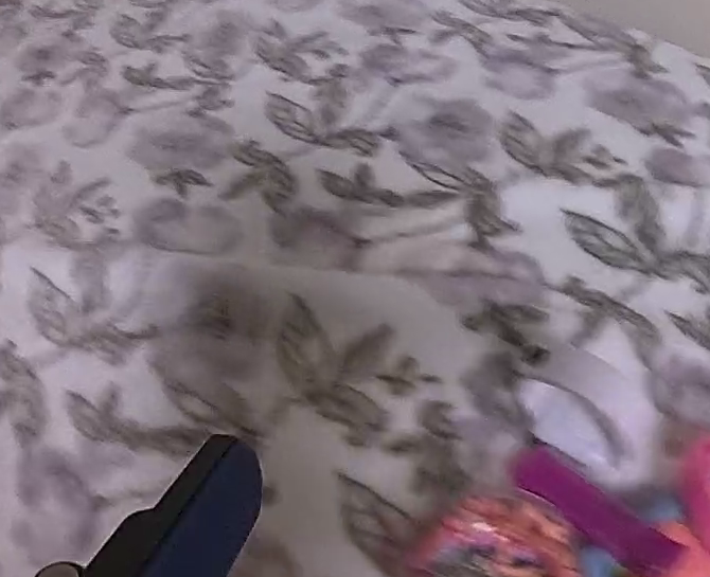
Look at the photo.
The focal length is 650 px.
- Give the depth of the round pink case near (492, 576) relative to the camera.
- 21.0 cm.
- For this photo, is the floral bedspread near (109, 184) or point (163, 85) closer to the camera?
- The floral bedspread near (109, 184).
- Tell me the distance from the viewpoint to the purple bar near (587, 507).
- 22.5 cm.
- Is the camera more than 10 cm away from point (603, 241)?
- Yes.
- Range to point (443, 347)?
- 29.7 cm.
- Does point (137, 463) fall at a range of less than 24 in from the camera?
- Yes.
